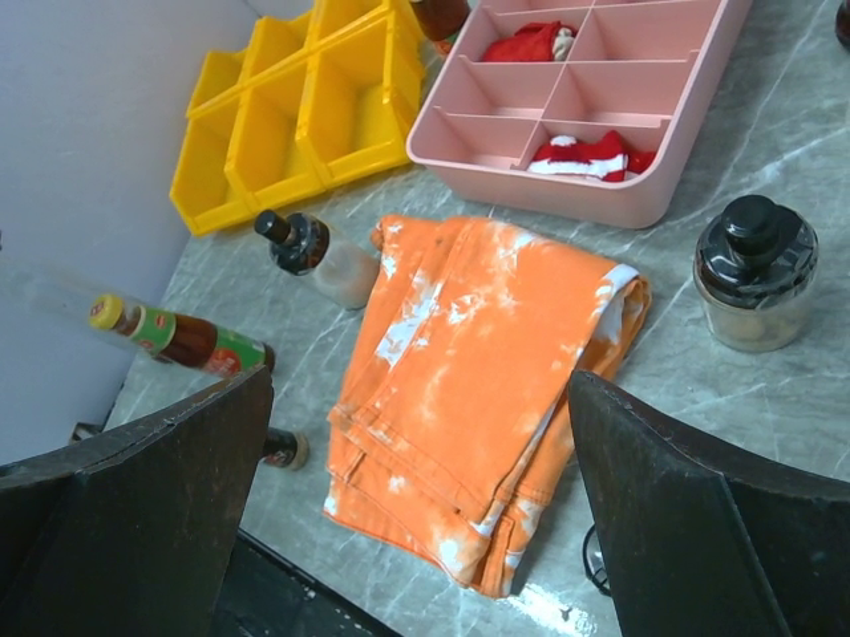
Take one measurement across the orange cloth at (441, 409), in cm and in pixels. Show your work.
Actual size: about 28.5 cm
Edge pixels: (376, 538), (530, 234)
Apparent size = sqrt((530 - 376)^2 + (538 - 234)^2) = 341 px
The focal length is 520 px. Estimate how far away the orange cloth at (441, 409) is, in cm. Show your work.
Depth = focal length * actual size / apparent size = 520 * 28.5 / 341 = 43.5 cm
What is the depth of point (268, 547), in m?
0.519
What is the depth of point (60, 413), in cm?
74.1
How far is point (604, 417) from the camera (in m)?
0.115
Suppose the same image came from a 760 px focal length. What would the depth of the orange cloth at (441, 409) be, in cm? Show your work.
Depth = focal length * actual size / apparent size = 760 * 28.5 / 341 = 63.5 cm
